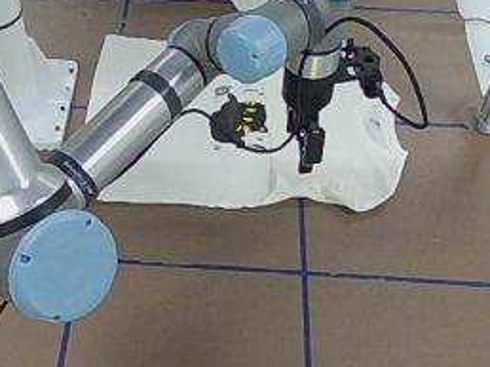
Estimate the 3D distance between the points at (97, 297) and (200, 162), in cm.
71.1
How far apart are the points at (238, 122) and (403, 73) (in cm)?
41.2
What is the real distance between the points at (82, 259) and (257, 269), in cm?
58.5
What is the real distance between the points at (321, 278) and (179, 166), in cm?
36.6
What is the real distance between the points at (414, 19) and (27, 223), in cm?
132.9
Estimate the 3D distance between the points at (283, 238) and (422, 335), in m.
0.29
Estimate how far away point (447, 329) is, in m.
1.17
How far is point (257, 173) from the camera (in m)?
1.37
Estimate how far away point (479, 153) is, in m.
1.40
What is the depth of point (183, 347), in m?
1.15
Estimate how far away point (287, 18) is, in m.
0.84
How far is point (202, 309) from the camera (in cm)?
119.0
